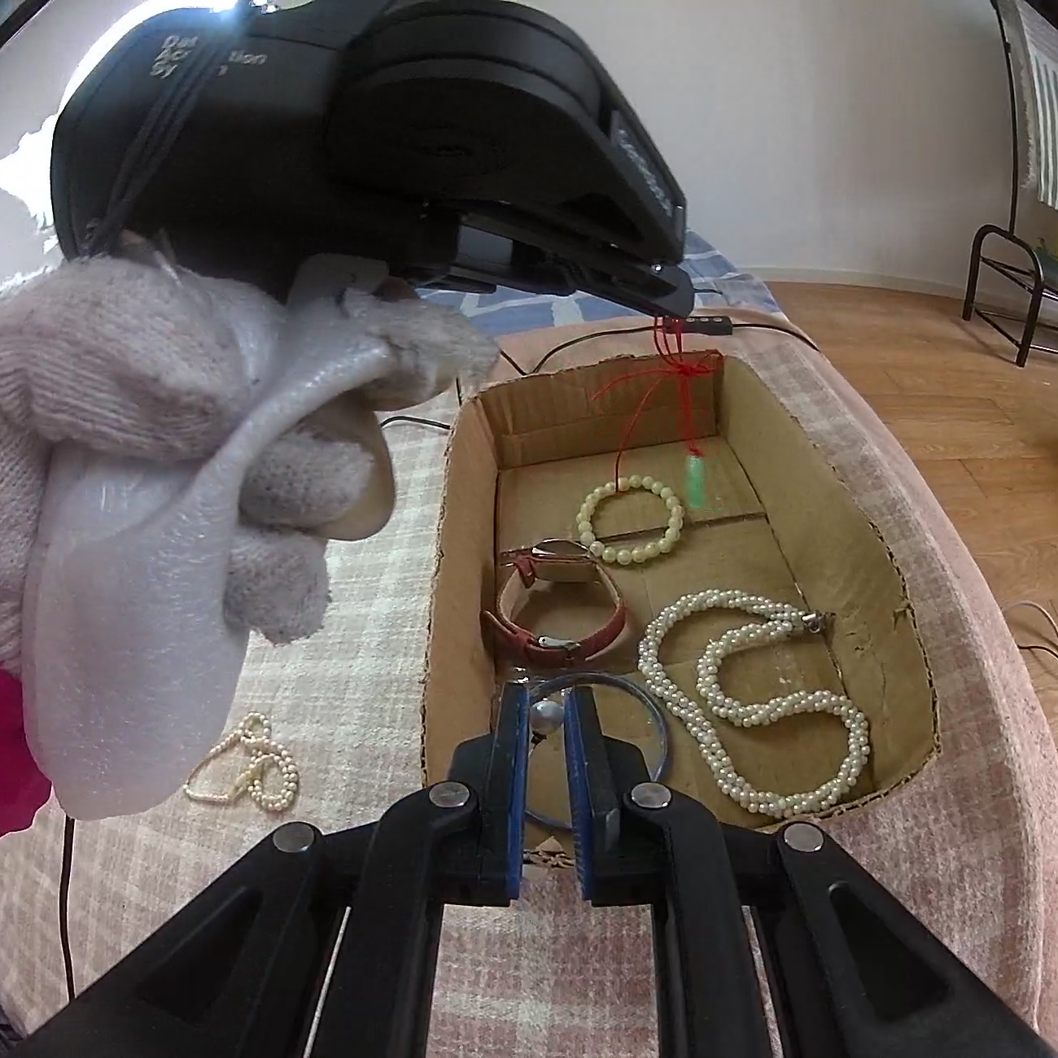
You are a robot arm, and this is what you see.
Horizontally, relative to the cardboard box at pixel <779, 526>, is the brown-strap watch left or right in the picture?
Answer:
left
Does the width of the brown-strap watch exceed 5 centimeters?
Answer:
yes
